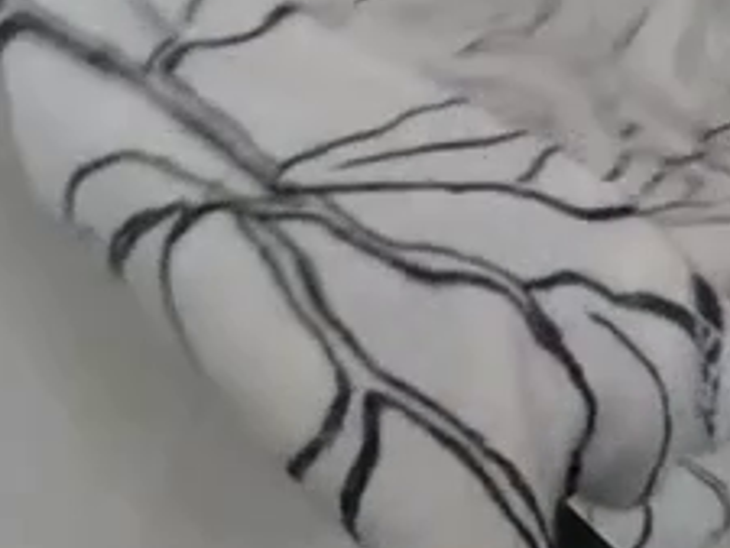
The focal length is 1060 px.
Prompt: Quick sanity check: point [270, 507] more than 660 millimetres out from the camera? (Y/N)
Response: N.

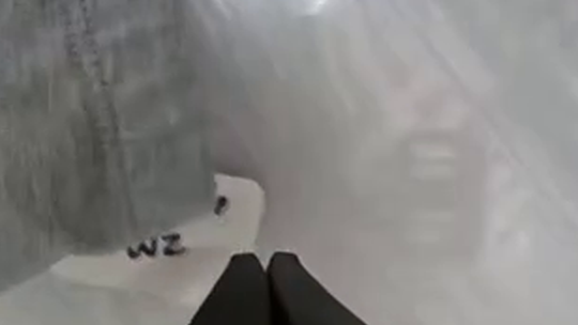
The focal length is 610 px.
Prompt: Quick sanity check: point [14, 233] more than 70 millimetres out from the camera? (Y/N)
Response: Y.

